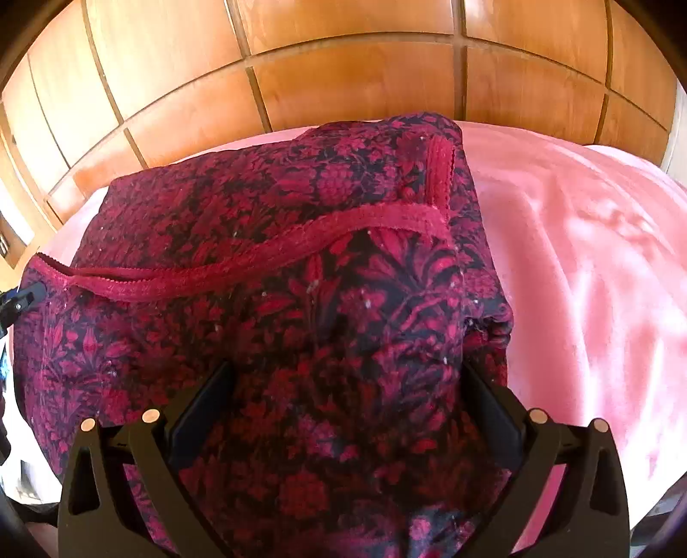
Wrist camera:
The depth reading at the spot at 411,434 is 7.5 centimetres.
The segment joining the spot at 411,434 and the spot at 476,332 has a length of 5.0 centimetres.
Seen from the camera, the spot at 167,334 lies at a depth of 11.5 centimetres.
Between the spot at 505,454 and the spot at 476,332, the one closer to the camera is the spot at 505,454.
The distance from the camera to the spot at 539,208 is 16.7 centimetres.
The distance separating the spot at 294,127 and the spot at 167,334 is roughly 44.9 centimetres.
